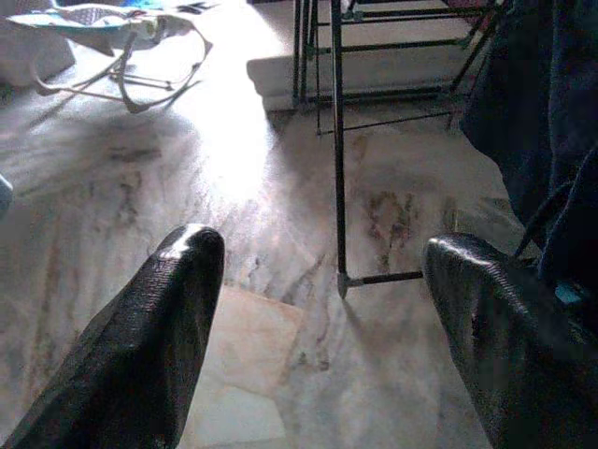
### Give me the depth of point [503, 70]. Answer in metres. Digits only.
0.343

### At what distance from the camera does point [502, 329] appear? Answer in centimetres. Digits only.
6.7

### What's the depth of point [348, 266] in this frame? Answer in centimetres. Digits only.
90.8

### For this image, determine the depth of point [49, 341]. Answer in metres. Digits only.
0.793

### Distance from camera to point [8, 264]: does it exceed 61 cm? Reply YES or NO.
YES.

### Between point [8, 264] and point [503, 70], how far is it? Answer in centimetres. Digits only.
110.4

